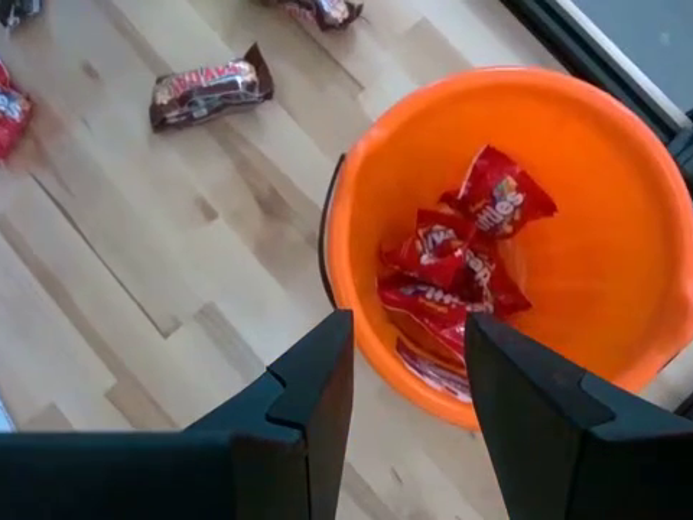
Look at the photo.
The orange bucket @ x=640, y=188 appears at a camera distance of 22 centimeters.
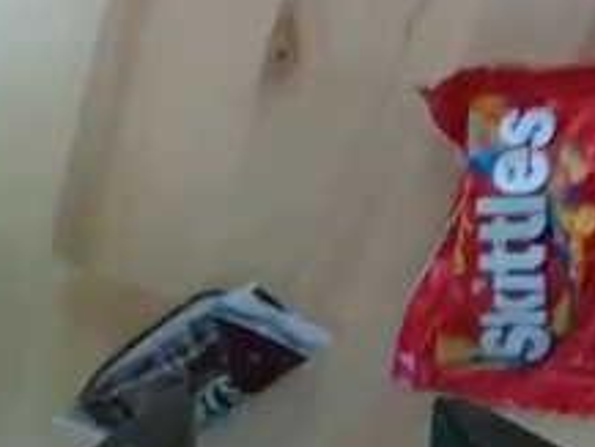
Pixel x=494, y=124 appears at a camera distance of 18 centimeters.
